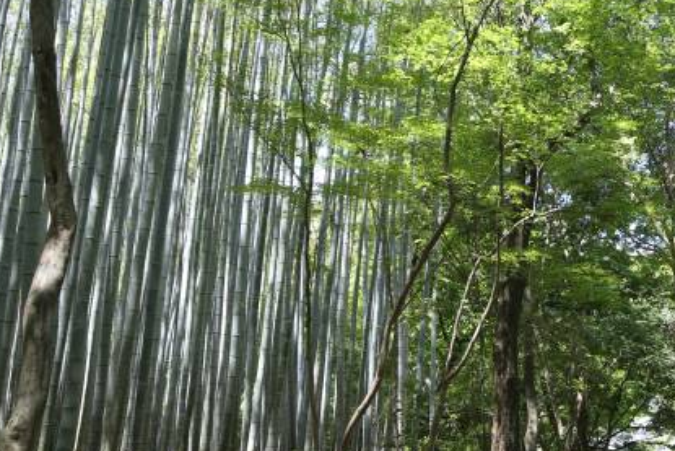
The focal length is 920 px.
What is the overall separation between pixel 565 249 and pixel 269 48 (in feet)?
14.6

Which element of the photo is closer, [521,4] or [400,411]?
[521,4]

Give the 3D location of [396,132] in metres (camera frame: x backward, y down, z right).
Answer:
(-6.56, -0.66, 0.42)

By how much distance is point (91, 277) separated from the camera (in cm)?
544

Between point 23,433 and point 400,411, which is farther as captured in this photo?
point 400,411

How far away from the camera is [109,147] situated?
5627mm

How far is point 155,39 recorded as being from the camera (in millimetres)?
8617

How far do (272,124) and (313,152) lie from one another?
989 millimetres

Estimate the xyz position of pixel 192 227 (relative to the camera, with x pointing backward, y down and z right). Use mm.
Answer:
(-8530, -3, -1249)

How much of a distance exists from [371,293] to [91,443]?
3.63m

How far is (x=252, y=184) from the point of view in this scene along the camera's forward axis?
677cm

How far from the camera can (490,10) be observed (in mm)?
6319

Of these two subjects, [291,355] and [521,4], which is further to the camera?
[291,355]

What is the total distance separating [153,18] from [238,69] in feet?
2.96

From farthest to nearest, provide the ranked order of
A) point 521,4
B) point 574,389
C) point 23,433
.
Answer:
point 574,389
point 521,4
point 23,433

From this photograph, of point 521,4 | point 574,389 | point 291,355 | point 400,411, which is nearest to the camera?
point 521,4

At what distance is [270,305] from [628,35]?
4.22m

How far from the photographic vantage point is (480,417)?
571 inches

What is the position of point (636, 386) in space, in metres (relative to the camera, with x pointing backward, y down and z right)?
(-15.68, 2.80, 5.19)

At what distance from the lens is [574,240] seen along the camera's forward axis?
11226 mm

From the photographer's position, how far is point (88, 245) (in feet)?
18.5

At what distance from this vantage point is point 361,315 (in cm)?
1314

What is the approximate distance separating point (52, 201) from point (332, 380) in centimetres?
619
